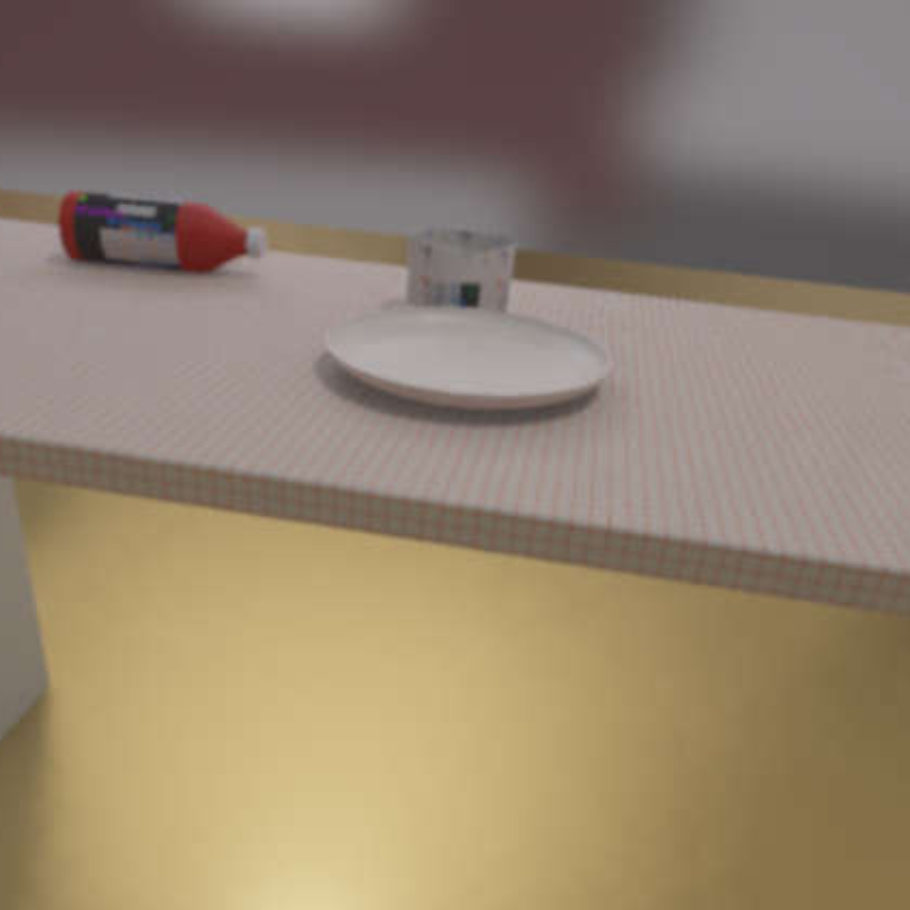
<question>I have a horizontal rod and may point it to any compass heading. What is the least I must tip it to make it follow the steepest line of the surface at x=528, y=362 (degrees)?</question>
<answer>Approximately 0°.</answer>
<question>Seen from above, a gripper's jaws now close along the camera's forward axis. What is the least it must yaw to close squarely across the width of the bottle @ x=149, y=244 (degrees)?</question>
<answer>Approximately 4°.</answer>
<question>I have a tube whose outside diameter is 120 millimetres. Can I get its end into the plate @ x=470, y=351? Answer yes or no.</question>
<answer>Yes.</answer>
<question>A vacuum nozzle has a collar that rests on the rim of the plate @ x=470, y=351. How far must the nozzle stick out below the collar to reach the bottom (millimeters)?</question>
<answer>Approximately 18 millimetres.</answer>
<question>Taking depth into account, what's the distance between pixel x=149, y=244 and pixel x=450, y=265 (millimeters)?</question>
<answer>Approximately 325 millimetres.</answer>
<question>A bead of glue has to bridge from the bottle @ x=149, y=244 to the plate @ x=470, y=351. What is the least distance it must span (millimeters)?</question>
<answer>Approximately 212 millimetres.</answer>
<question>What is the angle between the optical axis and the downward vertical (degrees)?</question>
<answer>Approximately 66°.</answer>
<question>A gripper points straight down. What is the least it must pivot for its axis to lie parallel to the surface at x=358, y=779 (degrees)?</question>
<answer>Approximately 90°.</answer>
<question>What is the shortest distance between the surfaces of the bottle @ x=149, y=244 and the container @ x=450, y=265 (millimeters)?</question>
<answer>Approximately 170 millimetres.</answer>
